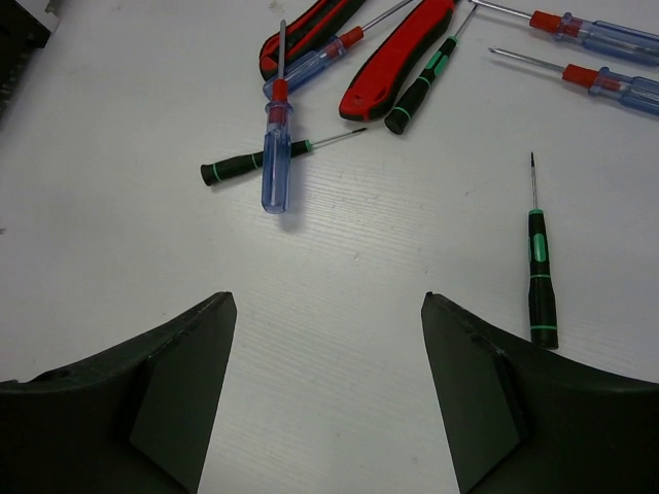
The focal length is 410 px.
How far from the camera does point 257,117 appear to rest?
37.0 centimetres

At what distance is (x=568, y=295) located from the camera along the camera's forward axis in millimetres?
276

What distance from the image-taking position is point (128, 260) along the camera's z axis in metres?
0.36

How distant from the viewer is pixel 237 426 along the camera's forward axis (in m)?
0.30

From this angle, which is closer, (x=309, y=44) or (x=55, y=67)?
(x=309, y=44)

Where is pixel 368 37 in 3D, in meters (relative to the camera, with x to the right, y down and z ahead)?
(0.038, -0.190, 0.368)

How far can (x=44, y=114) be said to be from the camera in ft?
1.42

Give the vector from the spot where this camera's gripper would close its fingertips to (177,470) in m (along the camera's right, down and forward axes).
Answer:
(-0.035, 0.033, -0.053)

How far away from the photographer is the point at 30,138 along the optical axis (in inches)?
16.82

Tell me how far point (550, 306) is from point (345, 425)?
16.1cm

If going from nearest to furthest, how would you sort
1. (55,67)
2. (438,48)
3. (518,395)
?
1. (518,395)
2. (438,48)
3. (55,67)

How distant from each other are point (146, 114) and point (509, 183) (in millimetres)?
341

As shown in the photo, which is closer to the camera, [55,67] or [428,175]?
[428,175]

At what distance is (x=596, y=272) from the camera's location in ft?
0.91

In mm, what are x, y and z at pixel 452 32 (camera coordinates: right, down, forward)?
(110, -185, 349)

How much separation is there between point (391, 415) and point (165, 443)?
0.22 metres

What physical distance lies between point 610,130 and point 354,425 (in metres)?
0.29

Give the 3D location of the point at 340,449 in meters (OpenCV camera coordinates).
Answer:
(0.010, 0.142, 0.281)

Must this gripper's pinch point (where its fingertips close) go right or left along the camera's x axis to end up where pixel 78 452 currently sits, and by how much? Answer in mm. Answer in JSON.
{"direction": "left", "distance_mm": 37}

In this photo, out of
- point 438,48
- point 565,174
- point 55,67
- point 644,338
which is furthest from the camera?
point 55,67

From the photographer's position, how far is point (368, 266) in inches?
12.27

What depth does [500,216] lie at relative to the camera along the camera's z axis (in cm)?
30.0

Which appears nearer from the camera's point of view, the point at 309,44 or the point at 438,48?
the point at 438,48

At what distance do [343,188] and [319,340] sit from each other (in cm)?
12.2

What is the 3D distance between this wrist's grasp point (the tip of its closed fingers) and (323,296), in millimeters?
165

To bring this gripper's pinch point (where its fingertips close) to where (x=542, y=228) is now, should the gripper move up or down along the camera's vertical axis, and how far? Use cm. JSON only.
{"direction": "up", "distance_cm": 3.2}

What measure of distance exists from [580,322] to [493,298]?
0.06 meters
